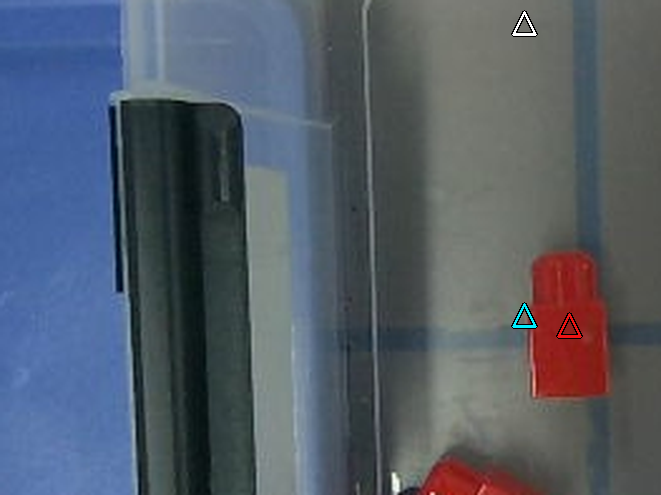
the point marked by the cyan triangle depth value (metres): 0.485
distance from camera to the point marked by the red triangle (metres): 0.446
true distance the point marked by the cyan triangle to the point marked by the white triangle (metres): 0.121
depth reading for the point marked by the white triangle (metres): 0.483
